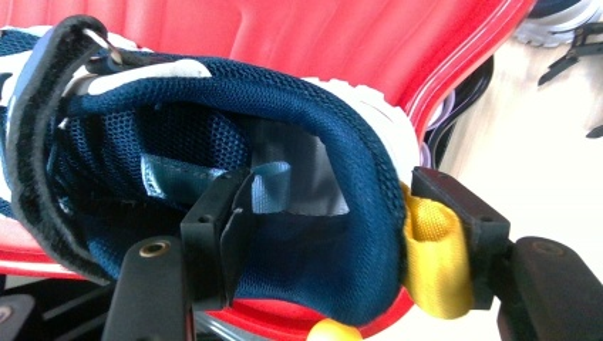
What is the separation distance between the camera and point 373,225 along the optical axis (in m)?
0.078

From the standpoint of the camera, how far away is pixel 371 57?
6.58 inches

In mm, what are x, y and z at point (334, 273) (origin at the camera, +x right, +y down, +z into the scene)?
(9, 29, 87)

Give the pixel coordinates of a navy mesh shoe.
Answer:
[215,128]

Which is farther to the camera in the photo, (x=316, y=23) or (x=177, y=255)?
(x=316, y=23)

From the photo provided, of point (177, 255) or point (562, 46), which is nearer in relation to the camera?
point (177, 255)

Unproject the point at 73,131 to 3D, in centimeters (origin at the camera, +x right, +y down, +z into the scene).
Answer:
(-7.2, -1.2, 9.7)

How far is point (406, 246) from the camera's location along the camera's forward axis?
0.076m

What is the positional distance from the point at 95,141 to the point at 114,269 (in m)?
0.051

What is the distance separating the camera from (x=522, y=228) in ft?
1.342

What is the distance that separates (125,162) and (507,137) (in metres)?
0.452

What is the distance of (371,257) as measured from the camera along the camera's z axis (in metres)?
0.078

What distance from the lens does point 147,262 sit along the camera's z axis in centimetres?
6.5

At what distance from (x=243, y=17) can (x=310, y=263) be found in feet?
0.411

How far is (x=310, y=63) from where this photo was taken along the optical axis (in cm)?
16.7

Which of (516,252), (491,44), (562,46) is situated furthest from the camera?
(562,46)

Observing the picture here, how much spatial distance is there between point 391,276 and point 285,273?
3.3 cm

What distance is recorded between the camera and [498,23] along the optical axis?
5.83 inches
